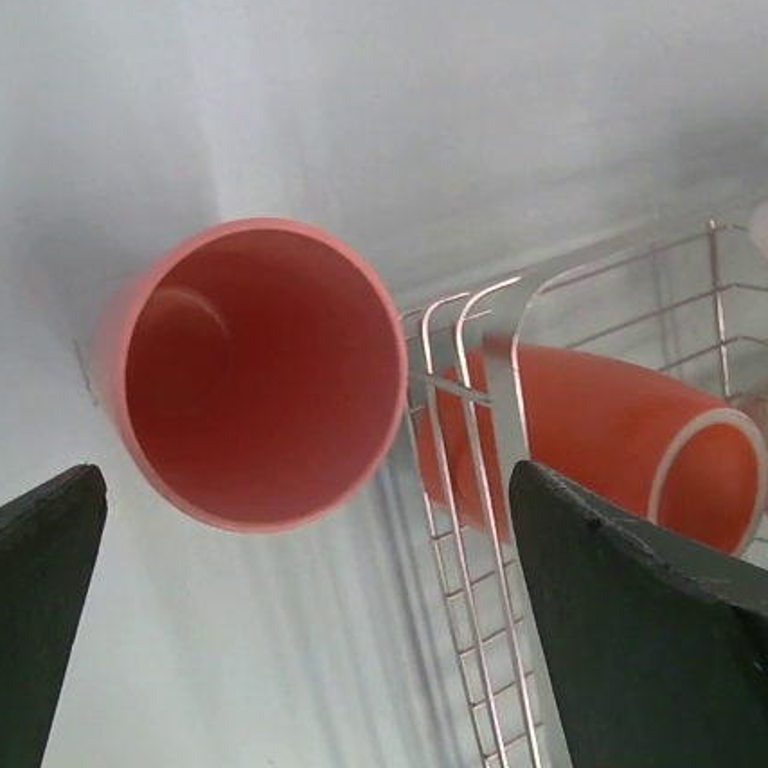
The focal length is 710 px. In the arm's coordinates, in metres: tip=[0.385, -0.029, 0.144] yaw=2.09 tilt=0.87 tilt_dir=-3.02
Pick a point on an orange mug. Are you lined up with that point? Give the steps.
Orange mug: pixel (641, 437)
Going straight down, the gripper lands at: (171, 419)
Error right in the image ≈ 0.120 m
Error up in the image ≈ -0.001 m
Image right, in the arm's axes = (cos(yaw), sin(yaw)) = (cos(2.09), sin(2.09)) = (-0.496, 0.868)
Image up, in the arm's axes = (-sin(yaw), cos(yaw)) = (-0.868, -0.496)
Move = error right * image right + error up * image up = 0.120 * (-0.496, 0.868) + (-0.001) * (-0.868, -0.496) = (-0.059, 0.105) m
Goal = tip + move = (0.385, -0.029) + (-0.059, 0.105) = (0.326, 0.076) m
Distance to move = sqrt((-0.059)^2 + 0.105^2) = 0.120 m
Lined up (within 0.02 m)? 0.120 >= 0.02, so no
